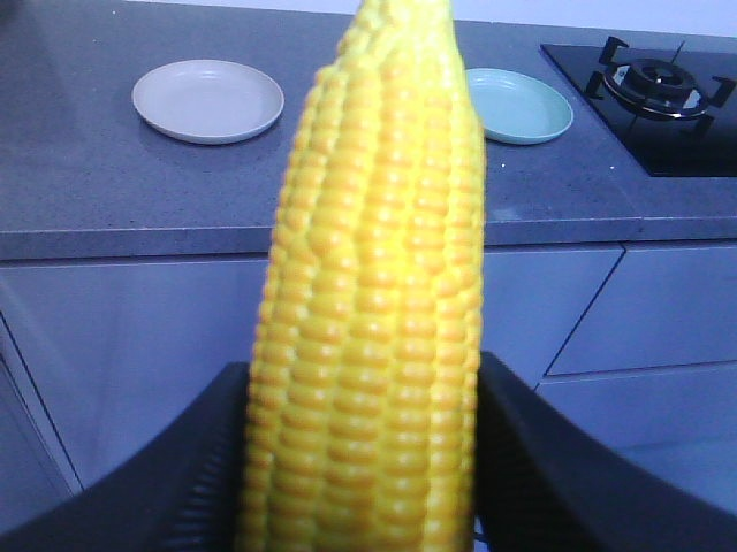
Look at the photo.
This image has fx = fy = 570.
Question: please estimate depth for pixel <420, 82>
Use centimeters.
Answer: 10.3

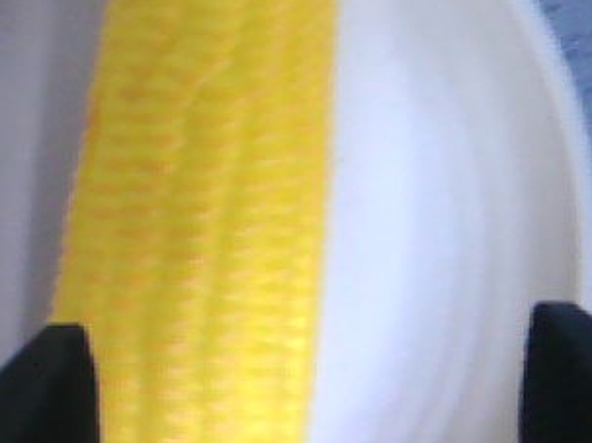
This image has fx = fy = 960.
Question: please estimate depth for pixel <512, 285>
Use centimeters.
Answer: 20.7

